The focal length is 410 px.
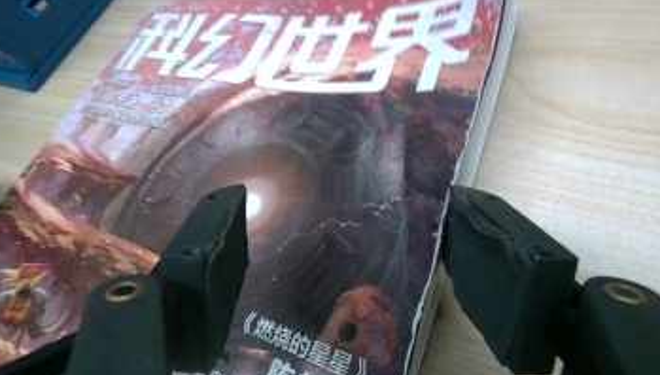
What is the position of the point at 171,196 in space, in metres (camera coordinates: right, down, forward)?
(-0.062, 0.003, 0.158)

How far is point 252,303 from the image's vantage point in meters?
0.132

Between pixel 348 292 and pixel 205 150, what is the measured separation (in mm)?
86

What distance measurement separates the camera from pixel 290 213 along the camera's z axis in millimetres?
146

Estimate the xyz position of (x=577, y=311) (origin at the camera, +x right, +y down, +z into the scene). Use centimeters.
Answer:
(3.9, 2.0, 6.7)

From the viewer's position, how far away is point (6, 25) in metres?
0.208

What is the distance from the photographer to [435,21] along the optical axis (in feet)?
0.574

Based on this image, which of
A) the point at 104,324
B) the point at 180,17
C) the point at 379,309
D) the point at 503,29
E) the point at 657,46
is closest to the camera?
the point at 104,324

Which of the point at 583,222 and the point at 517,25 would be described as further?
the point at 517,25

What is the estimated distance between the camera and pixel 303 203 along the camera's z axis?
0.147 metres

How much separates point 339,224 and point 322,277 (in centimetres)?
1.9

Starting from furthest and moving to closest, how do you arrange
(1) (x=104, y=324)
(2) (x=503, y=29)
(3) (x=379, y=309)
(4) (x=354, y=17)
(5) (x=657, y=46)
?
(4) (x=354, y=17) → (2) (x=503, y=29) → (5) (x=657, y=46) → (3) (x=379, y=309) → (1) (x=104, y=324)

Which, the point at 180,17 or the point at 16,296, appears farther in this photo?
the point at 180,17

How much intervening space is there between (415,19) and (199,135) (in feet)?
0.346

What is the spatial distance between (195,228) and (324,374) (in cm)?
6.2

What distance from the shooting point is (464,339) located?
0.119 metres

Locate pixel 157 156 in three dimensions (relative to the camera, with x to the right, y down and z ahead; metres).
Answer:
(-0.074, -0.013, 0.172)

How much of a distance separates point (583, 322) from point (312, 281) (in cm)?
8.0

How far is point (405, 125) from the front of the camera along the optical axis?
0.497ft

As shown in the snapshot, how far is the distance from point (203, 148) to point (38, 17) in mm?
146

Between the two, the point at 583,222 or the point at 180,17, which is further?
the point at 180,17

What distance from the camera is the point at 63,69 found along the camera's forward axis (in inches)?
9.10

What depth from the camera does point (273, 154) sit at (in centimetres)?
16.1
